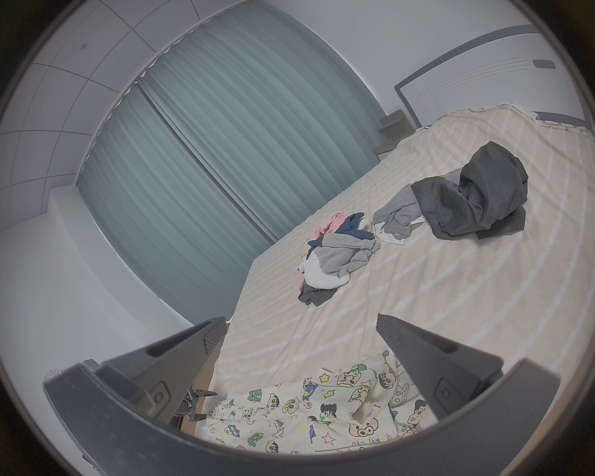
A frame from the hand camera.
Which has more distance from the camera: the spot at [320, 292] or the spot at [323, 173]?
spot at [323, 173]
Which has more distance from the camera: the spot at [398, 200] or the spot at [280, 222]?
spot at [280, 222]
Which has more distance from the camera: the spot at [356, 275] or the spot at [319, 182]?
spot at [319, 182]
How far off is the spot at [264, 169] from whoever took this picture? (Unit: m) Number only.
1.32
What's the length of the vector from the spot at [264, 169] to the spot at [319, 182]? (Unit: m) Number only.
0.50
